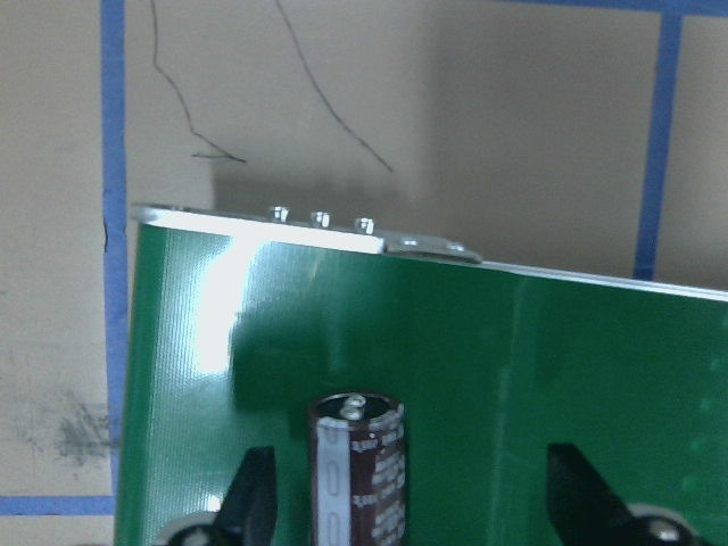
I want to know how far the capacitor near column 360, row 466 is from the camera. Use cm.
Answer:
approx. 15.8 centimetres
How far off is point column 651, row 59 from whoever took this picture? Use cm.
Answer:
approx. 23.5 centimetres
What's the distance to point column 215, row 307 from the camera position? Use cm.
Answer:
approx. 17.1 centimetres
